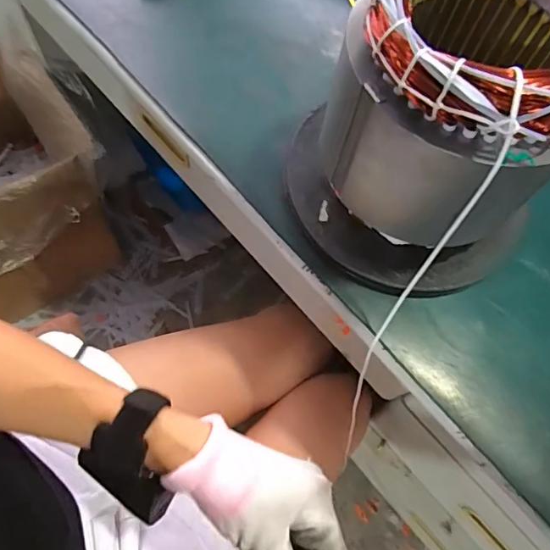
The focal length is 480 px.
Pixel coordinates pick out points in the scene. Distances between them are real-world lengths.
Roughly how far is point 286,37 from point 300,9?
47 mm

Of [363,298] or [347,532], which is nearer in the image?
[363,298]

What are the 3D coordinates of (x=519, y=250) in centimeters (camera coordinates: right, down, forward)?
(19.1, -2.0, 37.4)

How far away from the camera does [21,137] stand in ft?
3.342

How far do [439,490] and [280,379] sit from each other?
0.247 metres

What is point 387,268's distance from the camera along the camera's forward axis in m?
0.362

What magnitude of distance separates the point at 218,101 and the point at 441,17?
0.199 metres

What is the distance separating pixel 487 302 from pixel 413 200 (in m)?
0.114

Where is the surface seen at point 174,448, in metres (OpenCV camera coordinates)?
(-0.061, 0.104, 0.299)

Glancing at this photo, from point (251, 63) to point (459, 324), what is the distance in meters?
0.292

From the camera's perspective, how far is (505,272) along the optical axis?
370 mm

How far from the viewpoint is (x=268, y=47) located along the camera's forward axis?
1.460 ft

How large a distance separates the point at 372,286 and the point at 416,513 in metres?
0.458

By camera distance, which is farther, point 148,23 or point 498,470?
point 148,23

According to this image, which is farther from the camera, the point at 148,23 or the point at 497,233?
the point at 148,23

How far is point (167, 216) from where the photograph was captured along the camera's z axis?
1155mm

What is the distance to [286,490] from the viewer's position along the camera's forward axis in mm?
303

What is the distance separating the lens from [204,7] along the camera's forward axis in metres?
0.463

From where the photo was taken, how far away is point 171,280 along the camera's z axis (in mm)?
1111

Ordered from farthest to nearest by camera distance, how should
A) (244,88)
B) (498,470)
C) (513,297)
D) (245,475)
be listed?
(244,88), (513,297), (498,470), (245,475)

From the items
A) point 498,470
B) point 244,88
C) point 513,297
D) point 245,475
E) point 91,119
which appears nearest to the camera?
point 245,475

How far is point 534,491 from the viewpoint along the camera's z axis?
32.4 centimetres

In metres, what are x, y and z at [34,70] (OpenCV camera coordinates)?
(-0.387, -0.330, 0.755)
